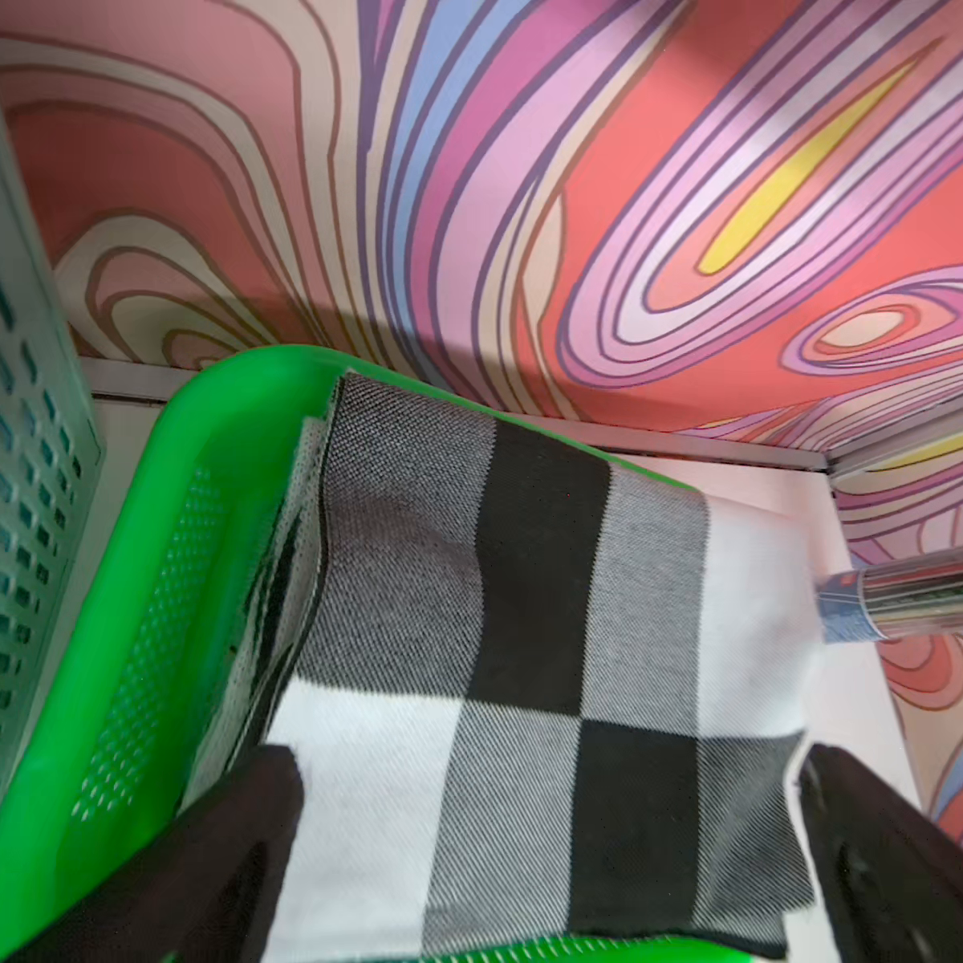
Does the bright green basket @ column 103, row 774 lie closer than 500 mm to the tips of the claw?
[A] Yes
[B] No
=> [A] Yes
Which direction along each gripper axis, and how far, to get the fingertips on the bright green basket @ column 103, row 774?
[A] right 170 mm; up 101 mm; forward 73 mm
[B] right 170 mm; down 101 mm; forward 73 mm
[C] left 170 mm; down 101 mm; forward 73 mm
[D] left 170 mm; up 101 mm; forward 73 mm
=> [C] left 170 mm; down 101 mm; forward 73 mm
